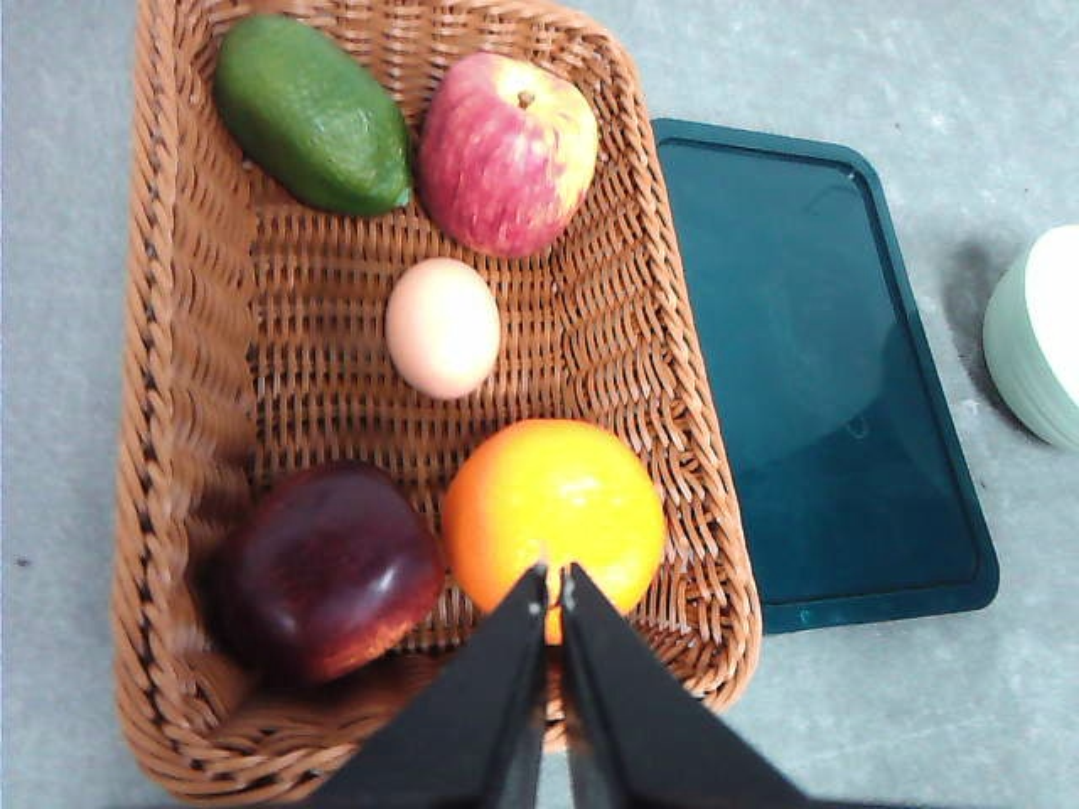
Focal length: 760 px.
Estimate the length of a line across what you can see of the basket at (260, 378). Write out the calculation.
True size ≈ 19.7 cm
Opposite edges: (123, 402), (710, 402)
Size in the image = 710 - 123 = 587 px
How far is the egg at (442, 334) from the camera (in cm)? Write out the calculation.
True size ≈ 5.5 cm
Opposite edges: (442, 258), (442, 398)
Size in the image = 398 - 258 = 140 px
Depth = focal length × true size / size in the image = 760 × 5.5 / 140 = 29.9 cm
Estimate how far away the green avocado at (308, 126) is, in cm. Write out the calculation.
True size ≈ 5.3 cm
Opposite edges: (269, 171), (361, 68)
Size in the image = √((361 - 269)² + (171 - 68)²) = 138 px
Depth = focal length × true size / size in the image = 760 × 5.3 / 138 = 29.2 cm
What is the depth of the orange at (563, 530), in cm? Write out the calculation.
True size ≈ 7.5 cm
Opposite edges: (455, 476), (652, 574)
Size in the image = √((652 - 455)² + (574 - 476)²) = 220 px
Depth = focal length × true size / size in the image = 760 × 7.5 / 220 = 25.9 cm
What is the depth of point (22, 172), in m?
0.30
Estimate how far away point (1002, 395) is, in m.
0.44
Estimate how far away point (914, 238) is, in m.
0.47
